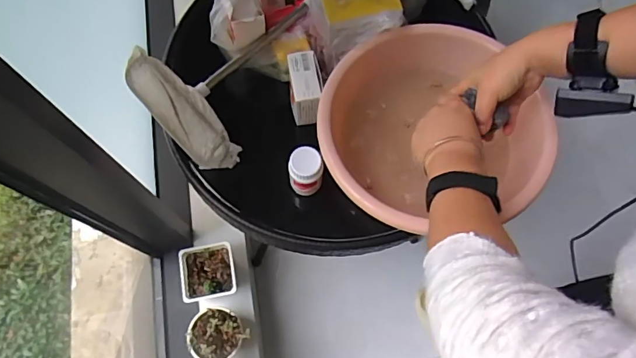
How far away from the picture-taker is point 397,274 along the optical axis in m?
1.218

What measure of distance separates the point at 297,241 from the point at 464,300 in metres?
0.381

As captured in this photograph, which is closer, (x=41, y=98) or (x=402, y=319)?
(x=41, y=98)

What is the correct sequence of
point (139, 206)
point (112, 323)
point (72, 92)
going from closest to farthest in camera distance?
point (139, 206) < point (112, 323) < point (72, 92)

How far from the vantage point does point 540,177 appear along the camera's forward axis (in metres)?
0.564

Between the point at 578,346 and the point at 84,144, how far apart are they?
1.812ft

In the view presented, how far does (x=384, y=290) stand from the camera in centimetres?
121.7

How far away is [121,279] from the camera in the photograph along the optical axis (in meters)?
1.151

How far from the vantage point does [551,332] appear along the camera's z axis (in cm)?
23.9

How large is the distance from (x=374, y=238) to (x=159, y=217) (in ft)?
1.536

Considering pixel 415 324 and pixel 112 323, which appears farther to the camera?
pixel 415 324

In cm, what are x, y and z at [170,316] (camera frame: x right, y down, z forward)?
(-33.5, 31.1, 101.7)

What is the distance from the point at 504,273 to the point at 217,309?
0.786 metres

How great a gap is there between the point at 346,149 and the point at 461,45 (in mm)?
229

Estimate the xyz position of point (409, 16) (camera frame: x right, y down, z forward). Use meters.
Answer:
(0.150, -0.266, 0.733)

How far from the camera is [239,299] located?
1.021m

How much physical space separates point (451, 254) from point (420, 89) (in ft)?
1.400

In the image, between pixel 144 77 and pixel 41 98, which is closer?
pixel 41 98

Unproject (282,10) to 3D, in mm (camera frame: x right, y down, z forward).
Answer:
(-58, -275, 726)

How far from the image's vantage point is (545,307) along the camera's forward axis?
0.267 m

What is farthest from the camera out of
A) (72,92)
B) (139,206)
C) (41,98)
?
(72,92)

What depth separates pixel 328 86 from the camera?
2.059 feet

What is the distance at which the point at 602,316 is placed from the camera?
0.245m
